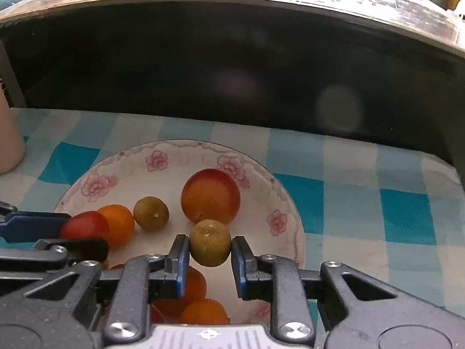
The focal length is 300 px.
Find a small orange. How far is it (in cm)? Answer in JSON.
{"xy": [119, 218], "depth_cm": 19.8}
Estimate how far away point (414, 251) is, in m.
0.195
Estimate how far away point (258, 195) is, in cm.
21.9
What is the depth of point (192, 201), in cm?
20.3
